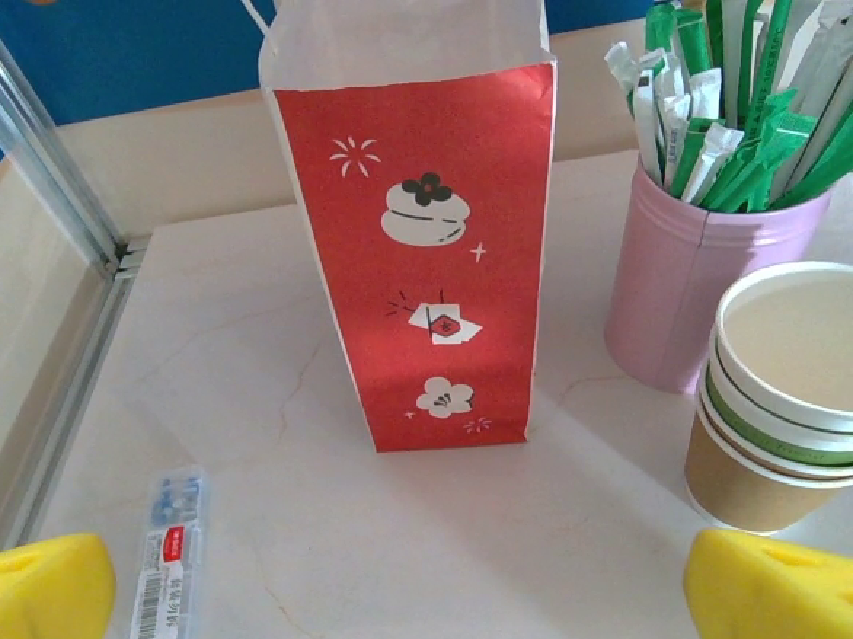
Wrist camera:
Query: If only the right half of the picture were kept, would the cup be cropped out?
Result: no
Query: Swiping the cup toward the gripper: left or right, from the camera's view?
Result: left
